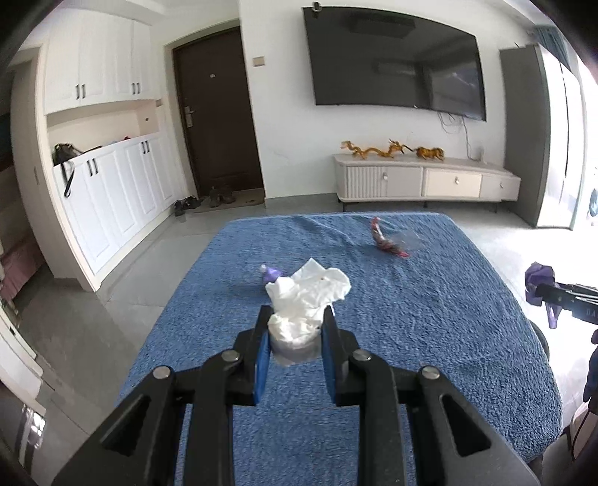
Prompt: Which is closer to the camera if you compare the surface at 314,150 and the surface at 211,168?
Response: the surface at 314,150

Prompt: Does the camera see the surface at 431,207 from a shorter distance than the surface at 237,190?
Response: yep

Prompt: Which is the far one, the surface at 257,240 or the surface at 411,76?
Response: the surface at 411,76

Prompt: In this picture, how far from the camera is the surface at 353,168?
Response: roughly 1.43 m

